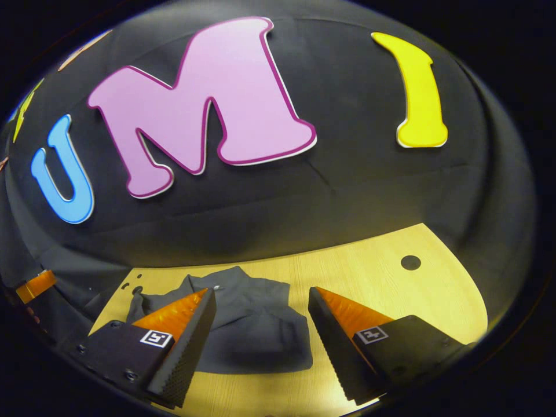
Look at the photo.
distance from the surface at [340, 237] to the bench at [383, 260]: 14 centimetres
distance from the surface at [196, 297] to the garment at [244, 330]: 28 centimetres
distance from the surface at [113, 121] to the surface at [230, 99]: 23 centimetres
